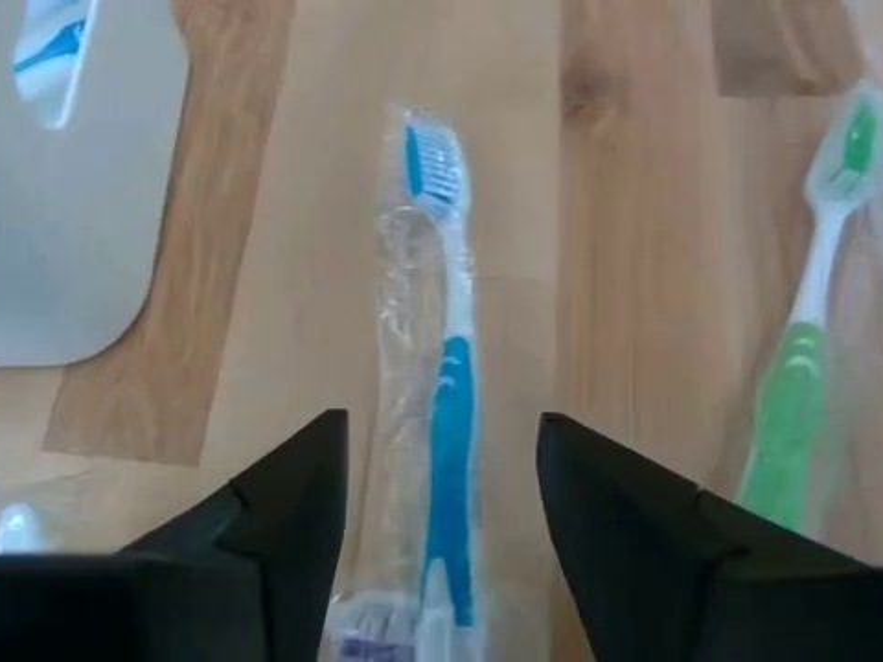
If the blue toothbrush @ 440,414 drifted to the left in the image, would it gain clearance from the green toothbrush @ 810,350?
yes

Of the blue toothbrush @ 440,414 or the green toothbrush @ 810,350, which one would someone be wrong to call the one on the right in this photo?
the blue toothbrush

